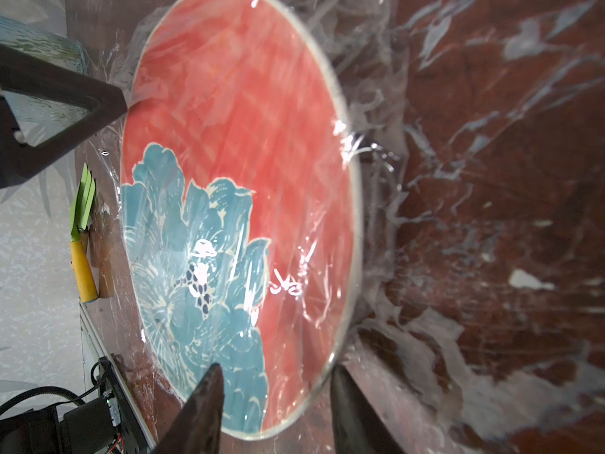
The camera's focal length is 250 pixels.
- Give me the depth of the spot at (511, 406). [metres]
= 0.082
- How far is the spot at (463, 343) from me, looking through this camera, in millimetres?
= 88
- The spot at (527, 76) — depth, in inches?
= 3.0
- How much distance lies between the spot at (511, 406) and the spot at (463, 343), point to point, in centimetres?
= 1.9
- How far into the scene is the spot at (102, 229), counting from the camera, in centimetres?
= 36.5
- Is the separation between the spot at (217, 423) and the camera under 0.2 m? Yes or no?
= yes
